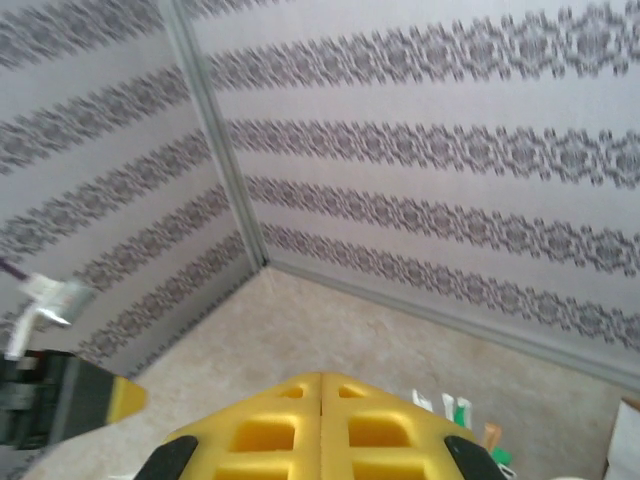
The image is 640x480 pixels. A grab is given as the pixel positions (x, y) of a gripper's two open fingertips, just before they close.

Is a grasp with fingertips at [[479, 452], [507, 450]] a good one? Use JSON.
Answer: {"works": true}

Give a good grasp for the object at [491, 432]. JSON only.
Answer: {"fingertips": [[477, 449], [506, 449]]}

